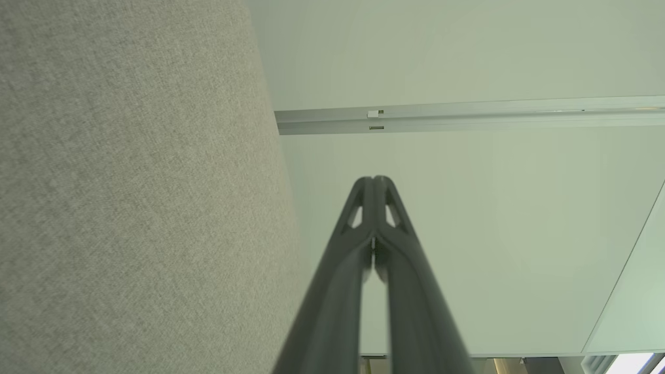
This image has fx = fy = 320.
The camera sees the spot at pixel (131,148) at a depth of 180 millimetres.
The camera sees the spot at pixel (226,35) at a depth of 280 millimetres.
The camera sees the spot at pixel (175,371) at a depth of 215 millimetres.
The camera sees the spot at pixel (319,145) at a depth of 796 millimetres.
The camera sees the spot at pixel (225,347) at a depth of 271 millimetres.
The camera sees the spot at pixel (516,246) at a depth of 879 millimetres.
